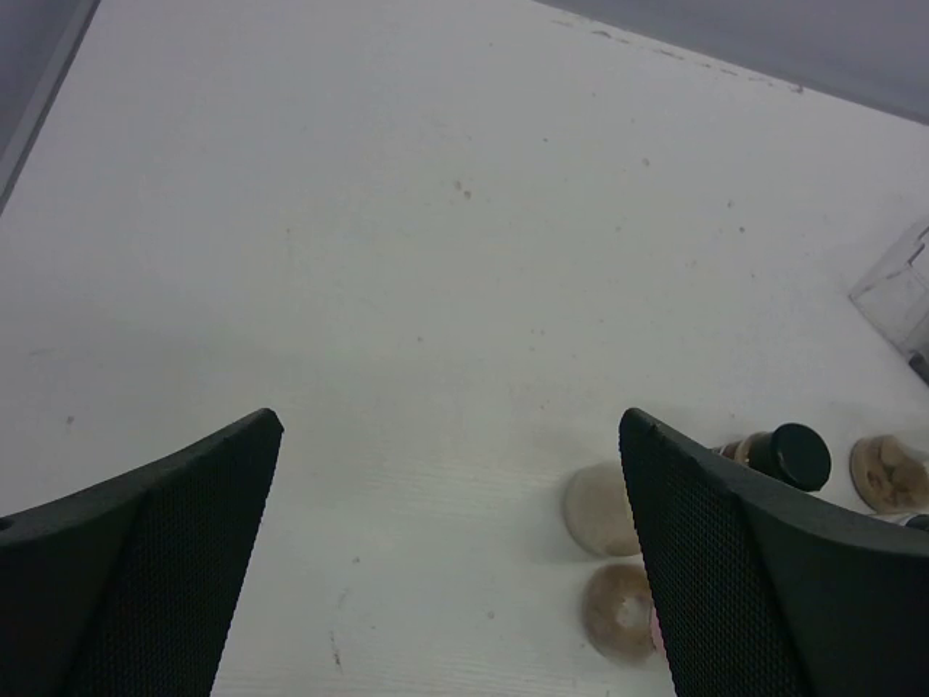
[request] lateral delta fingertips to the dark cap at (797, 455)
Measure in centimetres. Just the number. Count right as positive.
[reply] +20.0
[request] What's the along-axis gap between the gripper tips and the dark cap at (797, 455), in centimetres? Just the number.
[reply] 9.4
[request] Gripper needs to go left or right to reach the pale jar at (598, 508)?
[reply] right
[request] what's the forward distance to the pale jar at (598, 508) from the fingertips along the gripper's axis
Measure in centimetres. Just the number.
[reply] 8.3
